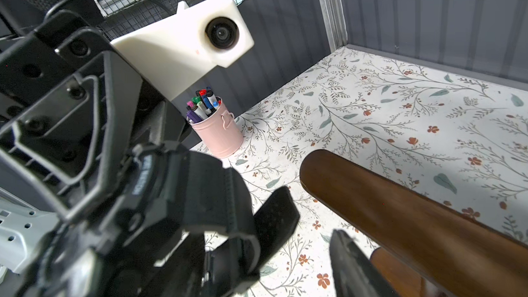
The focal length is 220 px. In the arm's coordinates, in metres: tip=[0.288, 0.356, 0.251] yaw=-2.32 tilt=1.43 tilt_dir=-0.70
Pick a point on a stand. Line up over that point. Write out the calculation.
Stand: pixel (421, 223)
Where the gripper would land: (270, 242)
Error right in the picture ≈ 0.083 m
Error up in the picture ≈ 0.037 m
Picture right, in the arm's axes = (cos(yaw), sin(yaw)) = (cos(-2.32), sin(-2.32)) = (-0.681, -0.732)
Picture up, in the arm's axes = (-sin(yaw), cos(yaw)) = (0.732, -0.681)
Move = error right · picture right + error up · picture up = 0.083 · (-0.681, -0.732) + 0.037 · (0.732, -0.681) = (-0.029, -0.086) m
Target = tip + move = (0.288, 0.356) + (-0.029, -0.086) = (0.259, 0.270) m
Length of the move = √((-0.029)² + (-0.086)²) = 0.091 m
Already lined up (within 0.02 m)? 0.091 ≥ 0.02, so no
